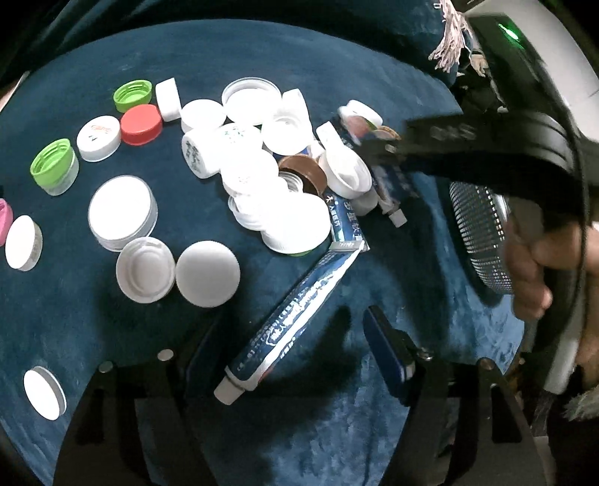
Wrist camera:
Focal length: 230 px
Q1. How far into the scene is the blue ointment tube seen at (296, 317), counting from the camera?
A1. About 10.7 cm from the camera.

Q2. From the camera, how far is the point at (296, 352)?
A2. 11.8 cm.

Q3. Identify the one closer to the camera: the point at (267, 218) or the point at (286, 55).
A3. It looks like the point at (267, 218) is nearer.

Q4. Depth of the point at (156, 119) from the viewer?
A4. It's 10.5 cm away.

Q5. Need the closer of the point at (193, 409) and the point at (353, 403) to the camera.
A5. Should be the point at (193, 409).

Q6. Depth to the point at (224, 314), please.
A6. 10.1 cm or so.

Q7. what is distance between the blue ointment tube seen at (296, 317) and the point at (296, 352)
A7. approx 2.6 cm

